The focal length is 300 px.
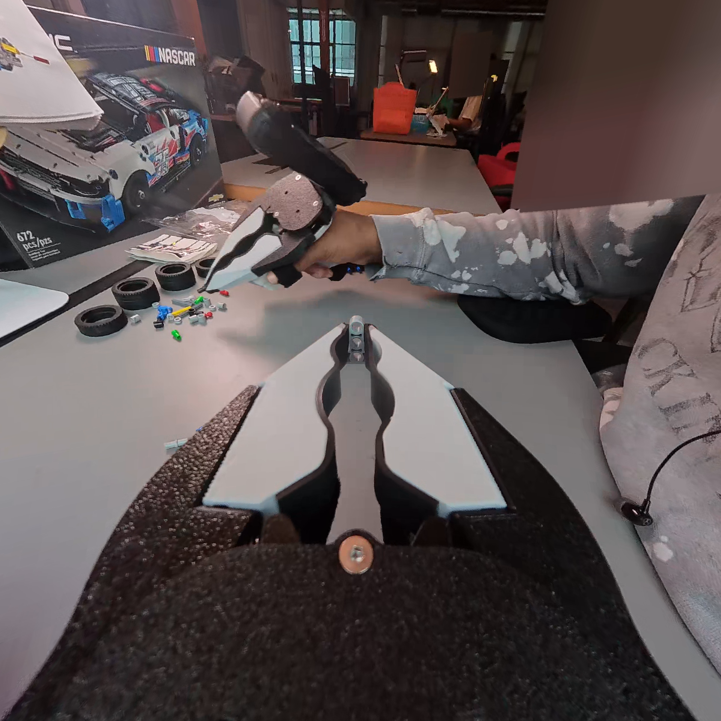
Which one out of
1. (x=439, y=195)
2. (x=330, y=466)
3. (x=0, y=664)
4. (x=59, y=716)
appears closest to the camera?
(x=59, y=716)

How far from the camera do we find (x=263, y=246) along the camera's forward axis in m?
0.305

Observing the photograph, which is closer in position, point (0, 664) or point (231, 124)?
point (0, 664)

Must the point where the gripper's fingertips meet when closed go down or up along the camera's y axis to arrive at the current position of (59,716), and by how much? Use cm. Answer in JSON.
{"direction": "down", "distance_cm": 5.8}

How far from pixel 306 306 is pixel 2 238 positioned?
0.402 meters

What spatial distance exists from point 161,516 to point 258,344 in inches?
10.88

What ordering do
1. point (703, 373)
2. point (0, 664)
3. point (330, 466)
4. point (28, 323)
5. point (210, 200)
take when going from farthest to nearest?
point (210, 200)
point (28, 323)
point (703, 373)
point (0, 664)
point (330, 466)

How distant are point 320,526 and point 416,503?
0.147 meters

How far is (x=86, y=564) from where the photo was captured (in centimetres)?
16.9

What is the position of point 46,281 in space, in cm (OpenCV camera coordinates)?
(-41.1, -10.4, 39.6)

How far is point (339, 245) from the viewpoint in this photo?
0.328m

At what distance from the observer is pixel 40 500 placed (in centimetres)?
19.3

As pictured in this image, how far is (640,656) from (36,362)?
16.64 inches

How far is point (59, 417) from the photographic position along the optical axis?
24.0 cm

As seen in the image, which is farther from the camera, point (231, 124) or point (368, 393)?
point (231, 124)

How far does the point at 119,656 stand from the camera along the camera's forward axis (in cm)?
4.1

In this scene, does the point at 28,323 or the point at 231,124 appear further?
the point at 231,124

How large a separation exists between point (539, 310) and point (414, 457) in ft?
1.205

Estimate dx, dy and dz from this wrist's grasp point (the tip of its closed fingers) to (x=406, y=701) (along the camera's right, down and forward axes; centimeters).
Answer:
(0.6, 5.7, -11.5)

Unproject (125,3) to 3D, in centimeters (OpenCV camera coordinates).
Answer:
(-36.7, -55.8, 47.4)

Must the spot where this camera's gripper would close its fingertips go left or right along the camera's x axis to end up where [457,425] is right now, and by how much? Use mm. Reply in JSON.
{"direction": "right", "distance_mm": 26}

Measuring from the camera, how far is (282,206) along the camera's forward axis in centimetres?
30.3

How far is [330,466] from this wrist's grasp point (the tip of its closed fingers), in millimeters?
90

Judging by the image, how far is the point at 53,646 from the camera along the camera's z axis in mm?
144

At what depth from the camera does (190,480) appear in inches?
2.67

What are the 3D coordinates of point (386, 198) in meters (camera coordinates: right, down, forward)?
(0.059, -0.363, 0.680)

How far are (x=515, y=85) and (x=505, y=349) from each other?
6413mm
